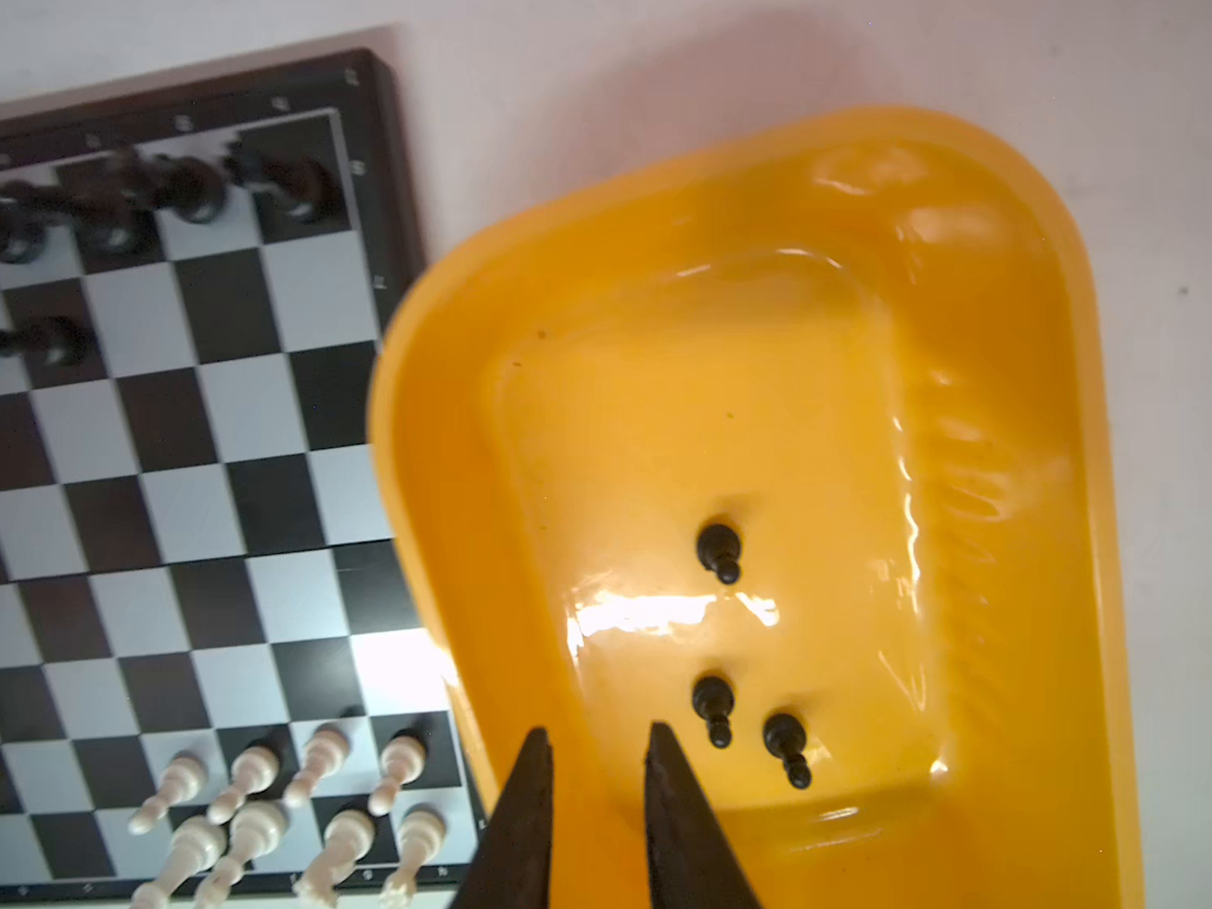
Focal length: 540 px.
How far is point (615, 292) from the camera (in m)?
0.18
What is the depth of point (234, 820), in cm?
21.1
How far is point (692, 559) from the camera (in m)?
0.19
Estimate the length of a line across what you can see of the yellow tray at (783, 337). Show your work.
Physical span: about 16.4 cm
Opposite edges: (403, 565), (1113, 509)
Apparent span = sqrt((1113 - 403)^2 + (565 - 509)^2) = 712 px
